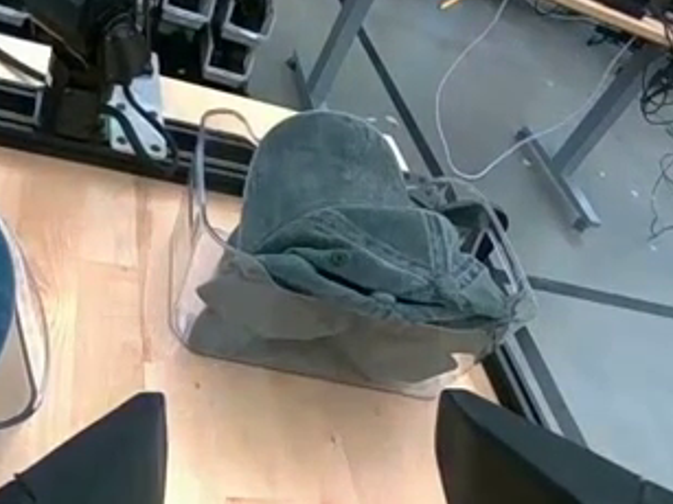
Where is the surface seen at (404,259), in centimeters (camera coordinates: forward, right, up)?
(46.4, 4.1, -0.6)

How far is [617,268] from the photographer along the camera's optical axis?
9.377 ft

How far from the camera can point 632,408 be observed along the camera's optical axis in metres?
2.21

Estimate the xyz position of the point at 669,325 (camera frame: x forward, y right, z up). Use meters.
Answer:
(2.703, 1.173, -0.269)

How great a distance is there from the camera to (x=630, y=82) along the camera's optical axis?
9.303ft

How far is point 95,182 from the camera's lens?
1.909ft

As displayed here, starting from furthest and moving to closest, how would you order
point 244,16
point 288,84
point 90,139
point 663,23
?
point 288,84
point 663,23
point 244,16
point 90,139

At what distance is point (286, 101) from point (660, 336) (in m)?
1.56

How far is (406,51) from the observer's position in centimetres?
364.0

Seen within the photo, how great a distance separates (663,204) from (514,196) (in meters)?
1.01

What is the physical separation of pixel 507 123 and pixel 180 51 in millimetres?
1773

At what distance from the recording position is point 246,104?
78.0 centimetres

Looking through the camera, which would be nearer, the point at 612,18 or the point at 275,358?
the point at 275,358

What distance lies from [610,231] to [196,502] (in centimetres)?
293.6

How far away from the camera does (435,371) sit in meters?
0.54

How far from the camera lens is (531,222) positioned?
9.360 ft

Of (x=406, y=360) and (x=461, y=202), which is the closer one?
(x=406, y=360)
